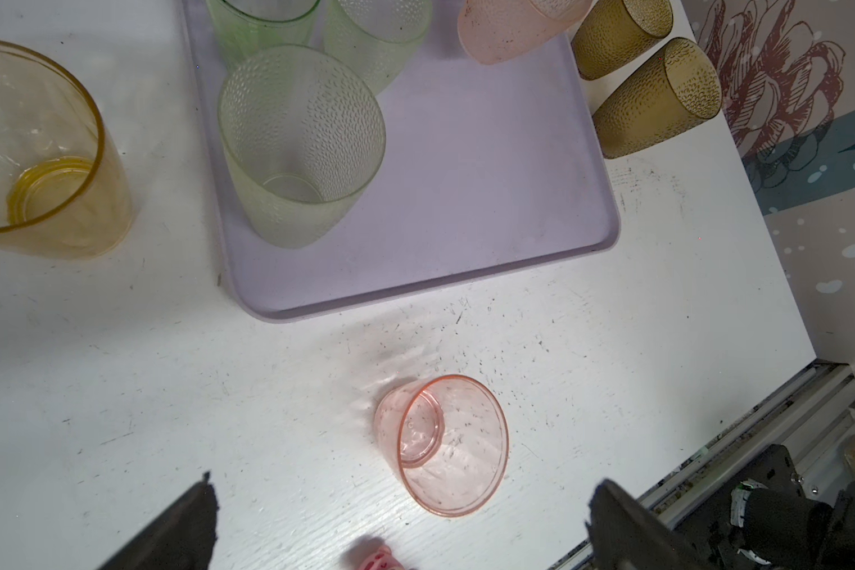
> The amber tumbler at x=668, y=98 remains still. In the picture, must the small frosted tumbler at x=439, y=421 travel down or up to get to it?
up
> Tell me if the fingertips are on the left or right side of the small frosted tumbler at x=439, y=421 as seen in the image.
left
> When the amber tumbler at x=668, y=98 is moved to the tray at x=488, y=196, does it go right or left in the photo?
left
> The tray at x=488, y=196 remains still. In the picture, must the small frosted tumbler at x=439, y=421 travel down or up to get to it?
up
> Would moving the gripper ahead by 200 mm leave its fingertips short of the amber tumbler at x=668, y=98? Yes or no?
Yes.
